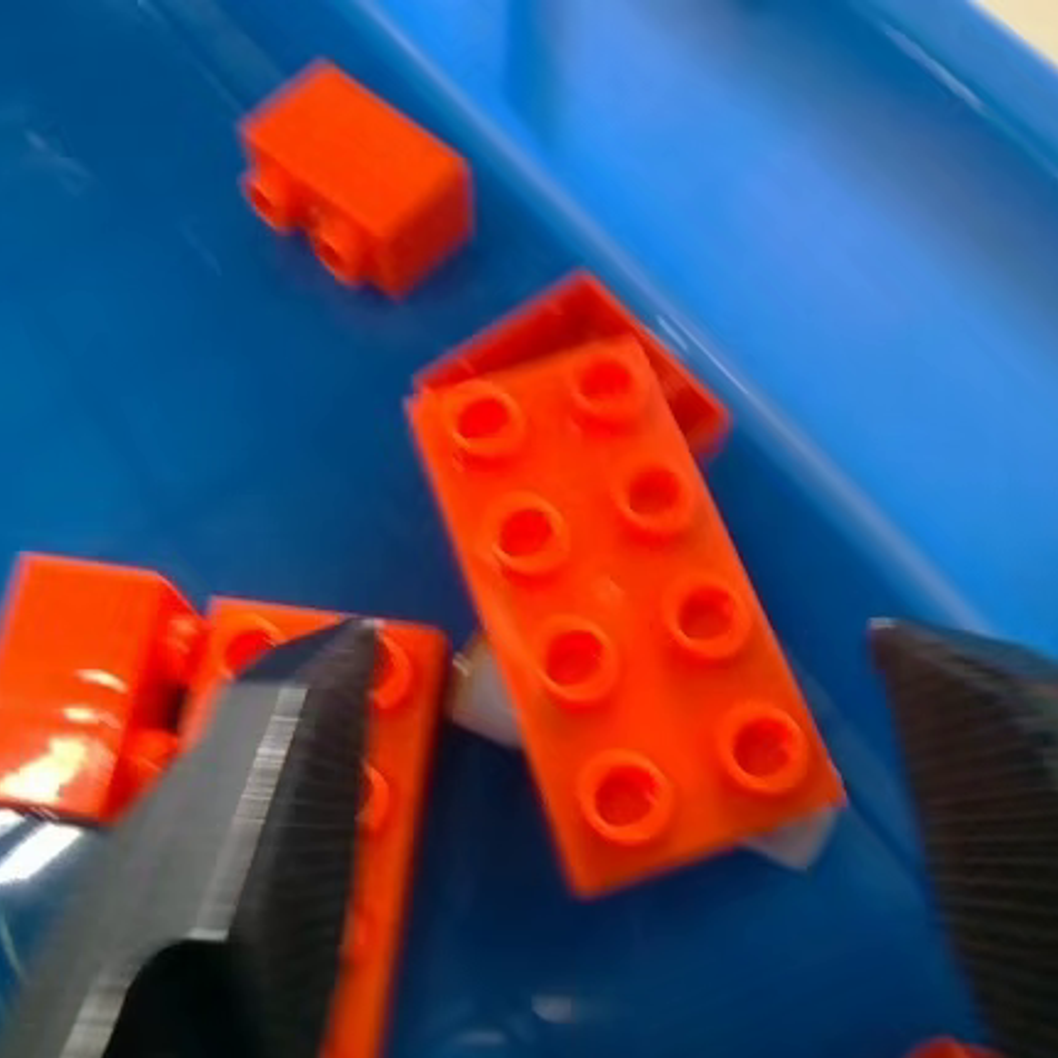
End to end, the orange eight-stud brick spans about 6.0 centimeters.
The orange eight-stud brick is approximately 3.0 centimeters in width.
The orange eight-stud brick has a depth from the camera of 11.0 centimeters.
